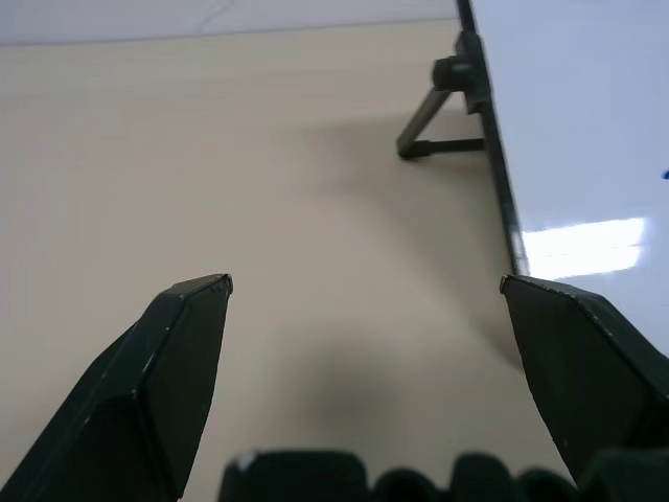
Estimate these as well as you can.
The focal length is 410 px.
Which is closer to where the photo was taken from, the surface at (210, 291) or the surface at (560, 268)? Answer in JSON.
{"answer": "surface at (210, 291)"}

The surface at (178, 478) — depth in centimeters? Answer in JSON.
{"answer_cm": 6.9}

I'd like the distance from the camera to the surface at (469, 88). I need it in centimeters. Answer in JSON.
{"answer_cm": 17.5}

distance camera the surface at (539, 311)
I need it in centimeters. Answer in JSON.
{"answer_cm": 8.7}

